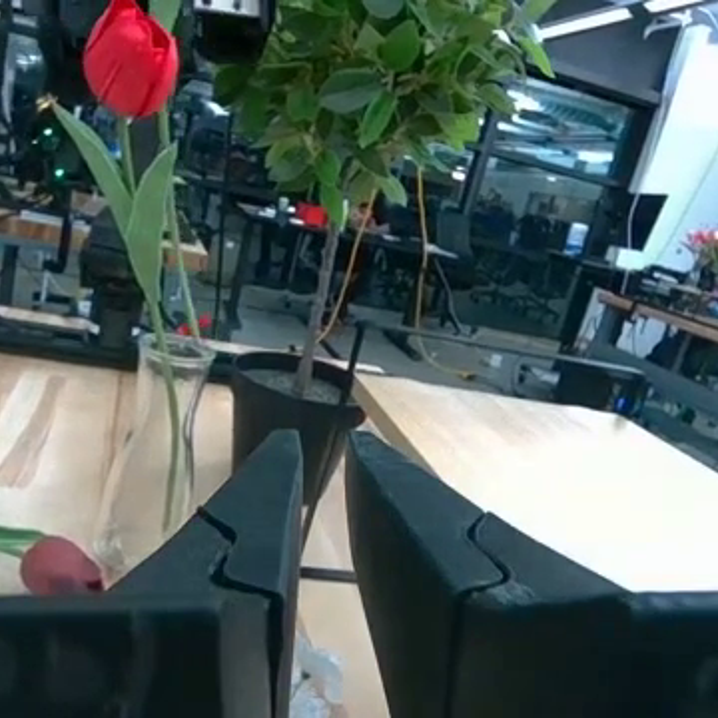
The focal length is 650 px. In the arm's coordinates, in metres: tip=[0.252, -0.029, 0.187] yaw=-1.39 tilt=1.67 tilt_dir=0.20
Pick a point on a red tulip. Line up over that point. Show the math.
Red tulip: pixel (130, 56)
Spot straight below the gripper: below the picture
Gap right in the picture ≈ -0.091 m
Gap up in the picture ≈ 0.200 m
Picture right, in the arm's axes = (cos(yaw), sin(yaw)) = (cos(-1.39), sin(-1.39)) = (0.180, -0.984)
Picture up, in the arm's axes = (-sin(yaw), cos(yaw)) = (0.984, 0.180)
Move = gap right × picture right + gap up × picture up = -0.091 × (0.180, -0.984) + 0.200 × (0.984, 0.180) = (0.180, 0.126) m
Goal = tip + move = (0.252, -0.029) + (0.180, 0.126) = (0.432, 0.097) m
Length of the move = √(0.180² + 0.126²) = 0.220 m
Lined up already (within 0.02 m)? 0.220 ≥ 0.02, so no
